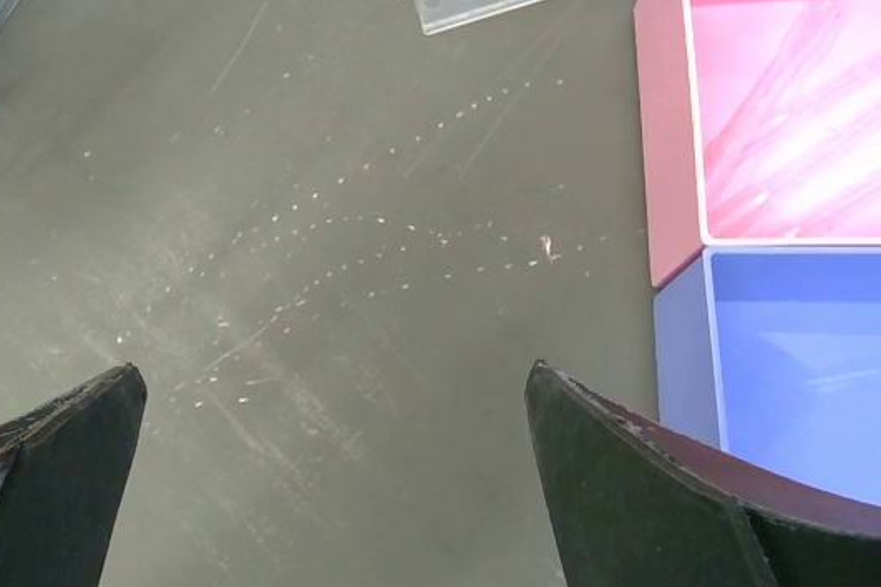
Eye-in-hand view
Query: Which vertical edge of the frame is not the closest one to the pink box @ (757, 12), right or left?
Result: left
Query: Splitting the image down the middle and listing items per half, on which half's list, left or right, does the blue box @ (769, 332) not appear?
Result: left
